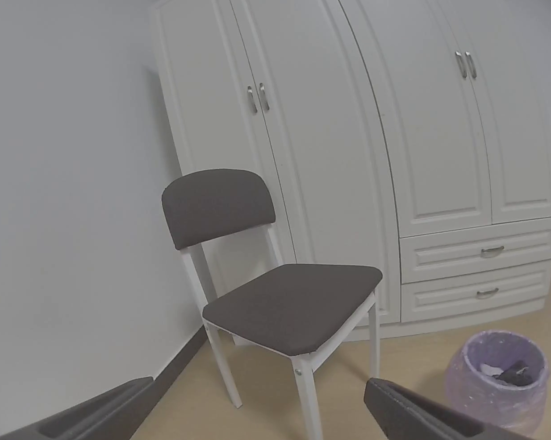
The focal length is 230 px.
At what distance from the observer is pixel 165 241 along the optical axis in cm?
106.4

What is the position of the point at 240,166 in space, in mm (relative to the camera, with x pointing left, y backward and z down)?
(131, -902, -208)

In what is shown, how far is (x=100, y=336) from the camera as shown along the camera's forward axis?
599 millimetres

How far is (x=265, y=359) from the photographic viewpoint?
905 millimetres

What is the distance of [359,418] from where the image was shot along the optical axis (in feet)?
1.707

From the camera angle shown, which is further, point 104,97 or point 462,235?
point 104,97

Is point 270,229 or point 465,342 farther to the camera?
point 270,229

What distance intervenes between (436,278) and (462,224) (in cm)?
22.9

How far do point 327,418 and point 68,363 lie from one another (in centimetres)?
84.1

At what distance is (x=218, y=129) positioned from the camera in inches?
35.36

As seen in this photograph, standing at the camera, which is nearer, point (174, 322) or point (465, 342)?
point (465, 342)

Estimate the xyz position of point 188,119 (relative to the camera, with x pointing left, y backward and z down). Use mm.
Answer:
(351, -916, -429)

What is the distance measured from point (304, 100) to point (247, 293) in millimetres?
689

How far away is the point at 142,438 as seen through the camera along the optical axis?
49.8 cm

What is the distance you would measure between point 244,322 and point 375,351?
1.480 feet

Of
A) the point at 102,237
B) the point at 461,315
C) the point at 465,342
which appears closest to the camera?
the point at 465,342

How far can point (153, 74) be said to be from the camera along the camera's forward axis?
121.8 centimetres

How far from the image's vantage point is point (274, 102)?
2.755ft

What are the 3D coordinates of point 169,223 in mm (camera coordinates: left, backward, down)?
(279, -579, 1)

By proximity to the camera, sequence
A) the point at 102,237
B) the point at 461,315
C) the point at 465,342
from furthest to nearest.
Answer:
1. the point at 461,315
2. the point at 102,237
3. the point at 465,342

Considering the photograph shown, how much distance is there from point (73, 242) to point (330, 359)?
1.072 metres

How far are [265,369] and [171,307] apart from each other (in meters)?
0.534

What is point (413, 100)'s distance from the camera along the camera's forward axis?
2.424ft
